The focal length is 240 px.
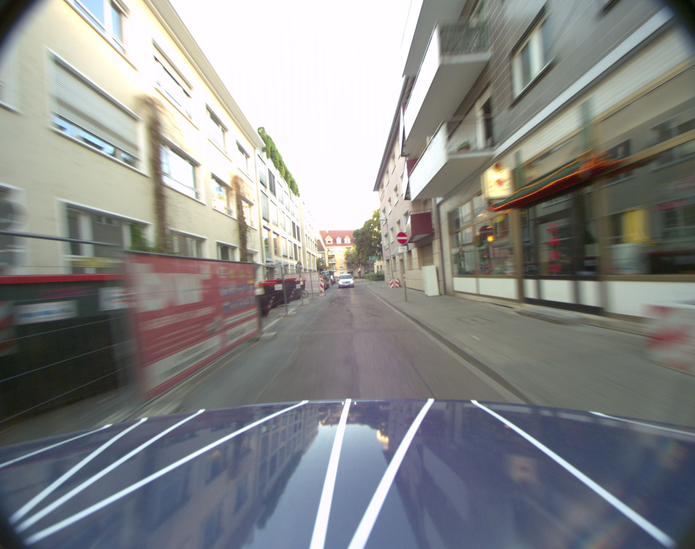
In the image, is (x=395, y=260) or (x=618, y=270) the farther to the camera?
(x=395, y=260)

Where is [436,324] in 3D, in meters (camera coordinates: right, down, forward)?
(2.41, 1.30, 6.71)

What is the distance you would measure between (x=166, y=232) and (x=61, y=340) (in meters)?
8.19

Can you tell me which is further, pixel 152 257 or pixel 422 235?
pixel 422 235

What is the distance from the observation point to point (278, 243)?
26.8 meters

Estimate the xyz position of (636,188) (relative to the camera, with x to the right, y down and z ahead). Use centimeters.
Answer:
(479, -148, 407)

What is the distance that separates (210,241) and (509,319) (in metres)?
13.8

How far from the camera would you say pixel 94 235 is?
9.06 meters

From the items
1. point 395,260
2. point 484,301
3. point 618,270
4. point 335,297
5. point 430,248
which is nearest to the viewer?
point 618,270

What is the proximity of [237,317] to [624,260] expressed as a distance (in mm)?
7066

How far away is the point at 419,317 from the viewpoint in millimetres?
7946

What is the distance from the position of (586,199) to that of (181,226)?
13870 mm

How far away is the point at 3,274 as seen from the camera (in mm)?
4724

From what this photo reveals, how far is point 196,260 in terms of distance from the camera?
42.0ft

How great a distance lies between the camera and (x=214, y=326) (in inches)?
170

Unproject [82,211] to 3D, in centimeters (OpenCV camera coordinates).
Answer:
(-742, -184, 681)

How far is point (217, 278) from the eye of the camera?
4.58 metres

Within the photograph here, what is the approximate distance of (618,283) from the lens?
4.29 m

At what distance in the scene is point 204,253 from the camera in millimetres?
12684

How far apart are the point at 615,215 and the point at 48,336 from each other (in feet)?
28.0

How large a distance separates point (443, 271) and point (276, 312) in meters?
8.56

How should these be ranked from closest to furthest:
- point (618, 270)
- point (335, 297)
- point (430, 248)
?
1. point (618, 270)
2. point (430, 248)
3. point (335, 297)

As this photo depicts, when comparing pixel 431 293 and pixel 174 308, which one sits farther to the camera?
pixel 431 293
